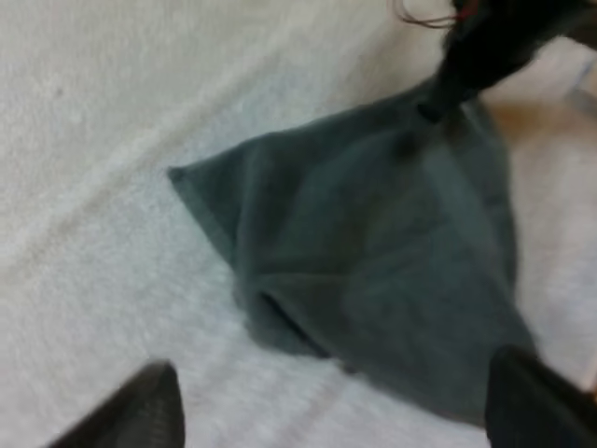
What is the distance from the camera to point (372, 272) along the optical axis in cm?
40.4

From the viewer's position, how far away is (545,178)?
478mm

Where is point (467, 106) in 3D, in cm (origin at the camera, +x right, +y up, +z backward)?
(14.0, 11.3, -51.0)

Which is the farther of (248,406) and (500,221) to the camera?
(500,221)

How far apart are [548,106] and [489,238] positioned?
182 millimetres

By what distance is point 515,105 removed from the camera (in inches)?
20.81

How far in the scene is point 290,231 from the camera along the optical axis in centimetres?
41.5

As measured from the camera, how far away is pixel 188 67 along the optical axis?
0.510 meters

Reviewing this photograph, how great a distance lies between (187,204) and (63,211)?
3.37 inches

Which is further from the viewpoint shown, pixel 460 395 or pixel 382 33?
pixel 382 33

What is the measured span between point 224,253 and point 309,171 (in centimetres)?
10.0

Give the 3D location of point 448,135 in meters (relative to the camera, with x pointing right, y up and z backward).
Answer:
(0.118, 0.084, -0.488)

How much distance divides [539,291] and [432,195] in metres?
0.106

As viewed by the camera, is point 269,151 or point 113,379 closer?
point 113,379

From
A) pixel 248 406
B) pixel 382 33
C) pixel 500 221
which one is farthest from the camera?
pixel 382 33

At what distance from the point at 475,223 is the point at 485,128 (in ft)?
0.358

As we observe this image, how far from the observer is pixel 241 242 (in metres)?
0.404

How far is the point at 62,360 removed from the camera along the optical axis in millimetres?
347

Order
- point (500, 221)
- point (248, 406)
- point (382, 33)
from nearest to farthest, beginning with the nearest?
point (248, 406)
point (500, 221)
point (382, 33)

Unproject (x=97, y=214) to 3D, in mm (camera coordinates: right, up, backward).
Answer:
(-153, 14, -410)

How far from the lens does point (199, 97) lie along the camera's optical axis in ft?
1.605

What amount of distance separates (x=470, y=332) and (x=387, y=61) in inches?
11.26

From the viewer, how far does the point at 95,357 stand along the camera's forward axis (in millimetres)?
351
